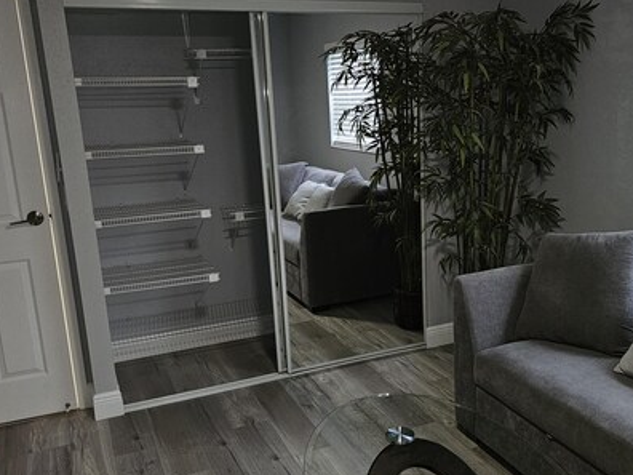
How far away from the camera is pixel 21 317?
354 cm

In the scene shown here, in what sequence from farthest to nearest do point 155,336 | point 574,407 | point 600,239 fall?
point 155,336 > point 600,239 > point 574,407

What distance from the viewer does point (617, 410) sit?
87.4 inches

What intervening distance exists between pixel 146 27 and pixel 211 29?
35 cm

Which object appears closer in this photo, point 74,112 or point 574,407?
point 574,407

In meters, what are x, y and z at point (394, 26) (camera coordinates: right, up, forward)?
(0.44, 1.18, 3.88)

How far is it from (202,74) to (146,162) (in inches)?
23.7

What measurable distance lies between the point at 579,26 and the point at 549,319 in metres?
1.57

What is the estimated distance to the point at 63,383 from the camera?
3.64 metres

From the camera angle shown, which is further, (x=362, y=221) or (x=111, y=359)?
(x=362, y=221)

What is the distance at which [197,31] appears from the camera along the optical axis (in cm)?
401

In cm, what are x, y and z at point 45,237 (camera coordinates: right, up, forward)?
(-131, 0, 352)

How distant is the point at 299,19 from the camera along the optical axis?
12.5ft

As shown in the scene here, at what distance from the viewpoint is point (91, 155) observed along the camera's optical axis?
3710mm

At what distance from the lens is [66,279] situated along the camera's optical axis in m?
3.59

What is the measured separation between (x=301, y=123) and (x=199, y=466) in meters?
2.00

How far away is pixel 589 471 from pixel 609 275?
0.84 meters

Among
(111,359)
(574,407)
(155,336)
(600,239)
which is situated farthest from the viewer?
(155,336)

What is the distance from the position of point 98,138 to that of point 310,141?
1191 mm

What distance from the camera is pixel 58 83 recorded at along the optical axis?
327cm

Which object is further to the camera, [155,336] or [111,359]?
[155,336]

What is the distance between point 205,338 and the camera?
443 centimetres

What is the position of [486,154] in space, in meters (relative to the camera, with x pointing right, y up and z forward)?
(0.95, 0.46, 3.78)
